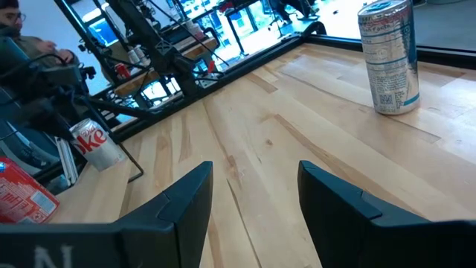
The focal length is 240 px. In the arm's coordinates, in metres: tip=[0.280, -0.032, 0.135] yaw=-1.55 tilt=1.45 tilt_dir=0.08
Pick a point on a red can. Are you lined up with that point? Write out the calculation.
Red can: pixel (28, 203)
Going straight down, the gripper lands: below the picture
Error right in the picture ≈ -0.380 m
Error up in the picture ≈ 0.182 m
Picture right, in the arm's axes = (cos(yaw), sin(yaw)) = (cos(-1.55), sin(-1.55)) = (0.021, -1.000)
Picture up, in the arm's axes = (-sin(yaw), cos(yaw)) = (1.000, 0.021)
Move = error right × picture right + error up × picture up = -0.380 × (0.021, -1.000) + 0.182 × (1.000, 0.021) = (0.174, 0.384) m
Goal = tip + move = (0.280, -0.032) + (0.174, 0.384) = (0.454, 0.352) m
Distance to move = √(0.174² + 0.384²) = 0.422 m
Lined up (within 0.02 m)? 0.422 ≥ 0.02, so no
